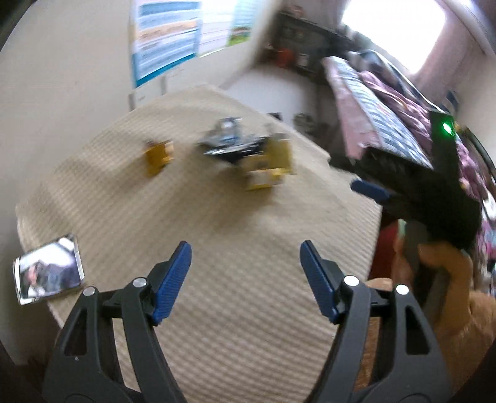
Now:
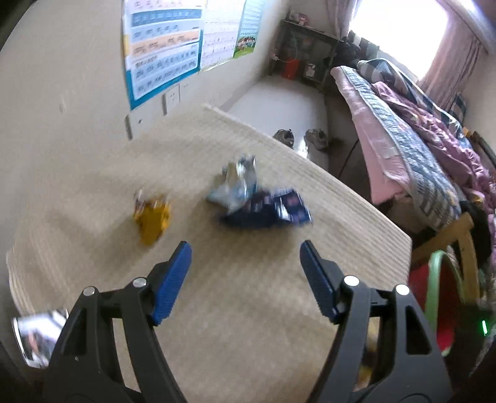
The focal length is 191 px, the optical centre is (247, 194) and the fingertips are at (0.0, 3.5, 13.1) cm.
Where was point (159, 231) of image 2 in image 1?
[163, 165]
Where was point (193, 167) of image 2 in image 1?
[192, 125]
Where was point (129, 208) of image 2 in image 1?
[138, 151]
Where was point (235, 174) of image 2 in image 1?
[223, 127]
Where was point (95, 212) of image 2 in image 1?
[108, 156]
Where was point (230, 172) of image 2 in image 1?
[220, 125]
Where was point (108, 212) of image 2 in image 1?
[120, 155]
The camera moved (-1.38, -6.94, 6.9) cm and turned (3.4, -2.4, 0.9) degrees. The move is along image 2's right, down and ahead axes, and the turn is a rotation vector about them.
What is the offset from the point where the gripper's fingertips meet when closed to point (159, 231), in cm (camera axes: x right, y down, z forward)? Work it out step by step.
Match in image 1: (163, 165)
Lens distortion: too large to triangulate
Depth ≈ 19.1 cm
Right of the camera ≈ -9.6 cm
Down from the camera ≈ 4.0 cm
From the fingertips = (right, down, depth) − fingertips = (-9.6, 4.0, 19.1) − (0.0, 3.5, 13.1) = (-9.6, 0.5, 6.0) cm
Between the fingers? no
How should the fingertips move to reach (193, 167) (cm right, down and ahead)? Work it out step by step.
Match in image 1: (192, 125)
Lens distortion: too large to triangulate
Depth ≈ 27.6 cm
Right of the camera ≈ -8.0 cm
Down from the camera ≈ -4.0 cm
From the fingertips = (right, down, depth) − fingertips = (-8.0, -4.0, 27.6) − (0.0, 3.5, 13.1) = (-8.0, -7.5, 14.5) cm
Between the fingers? no
